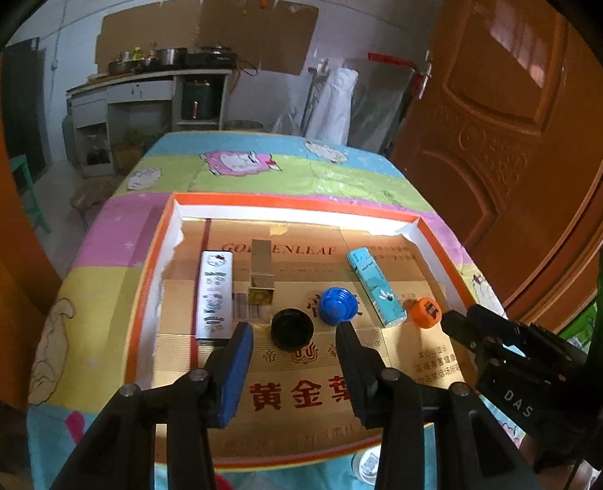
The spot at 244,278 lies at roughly 19.7 cm from the camera.
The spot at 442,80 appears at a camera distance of 65.9 cm.
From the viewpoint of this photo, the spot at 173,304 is 16.4 cm away.
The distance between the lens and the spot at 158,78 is 102.8 cm.
